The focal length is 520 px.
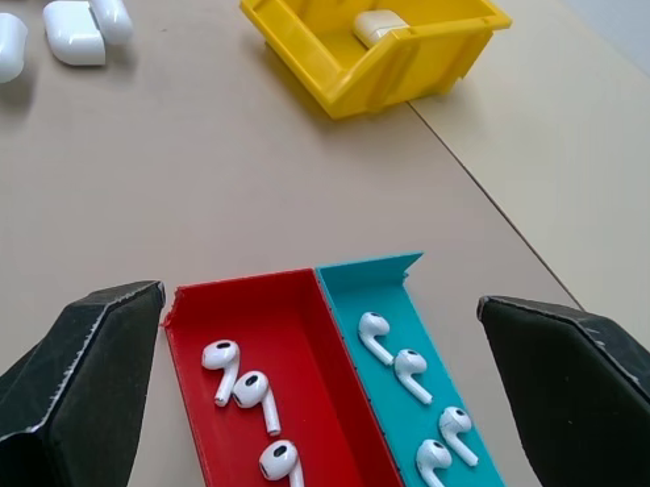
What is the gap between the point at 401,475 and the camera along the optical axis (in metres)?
0.214

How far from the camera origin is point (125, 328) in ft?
0.251

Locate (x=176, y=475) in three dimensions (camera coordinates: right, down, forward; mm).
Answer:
(-62, 97, 209)

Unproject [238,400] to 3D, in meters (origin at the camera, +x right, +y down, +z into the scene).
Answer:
(-0.039, 0.071, 0.228)

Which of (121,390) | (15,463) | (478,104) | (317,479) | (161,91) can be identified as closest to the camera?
(15,463)

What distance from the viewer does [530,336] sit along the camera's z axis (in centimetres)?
8.5

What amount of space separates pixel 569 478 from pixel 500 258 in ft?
0.983

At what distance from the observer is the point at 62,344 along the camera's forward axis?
6.4 centimetres

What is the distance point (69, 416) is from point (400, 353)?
0.226 meters

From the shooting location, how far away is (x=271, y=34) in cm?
36.8

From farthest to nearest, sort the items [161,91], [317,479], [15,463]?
1. [161,91]
2. [317,479]
3. [15,463]

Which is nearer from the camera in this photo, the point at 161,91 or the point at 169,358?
the point at 169,358

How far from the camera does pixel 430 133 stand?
42.3 centimetres

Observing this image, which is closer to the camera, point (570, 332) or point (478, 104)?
point (570, 332)

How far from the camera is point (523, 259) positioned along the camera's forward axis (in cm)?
37.2

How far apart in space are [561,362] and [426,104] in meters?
0.386

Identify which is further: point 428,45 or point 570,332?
point 428,45

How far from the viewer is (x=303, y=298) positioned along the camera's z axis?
26.1cm

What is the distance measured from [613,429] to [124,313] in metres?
0.069

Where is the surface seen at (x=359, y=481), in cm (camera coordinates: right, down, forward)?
(1.5, 10.6, 22.9)

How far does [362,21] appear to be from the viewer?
0.447 m
